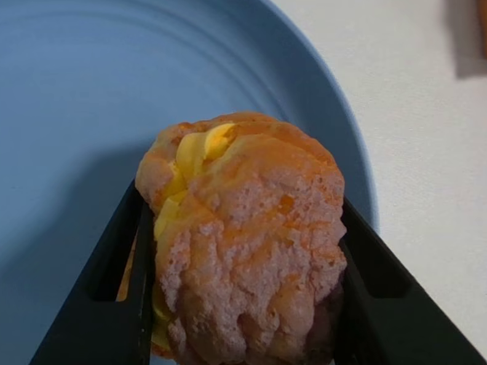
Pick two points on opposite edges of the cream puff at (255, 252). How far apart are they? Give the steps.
True size: about 4.4 cm
Edge pixels: (155, 263), (338, 244)
Apparent size = sqrt((338 - 155)^2 + (263 - 244)^2) = 184 px
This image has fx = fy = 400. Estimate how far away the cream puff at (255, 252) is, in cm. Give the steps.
Distance from the camera = focal length * true size / apparent size = 400 * 4.4 / 184 = 9.6 cm
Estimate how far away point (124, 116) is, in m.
0.153
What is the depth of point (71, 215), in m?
0.146
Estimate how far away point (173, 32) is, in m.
0.152
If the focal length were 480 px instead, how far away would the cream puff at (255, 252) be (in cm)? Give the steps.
Distance from the camera = focal length * true size / apparent size = 480 * 4.4 / 184 = 11.5 cm
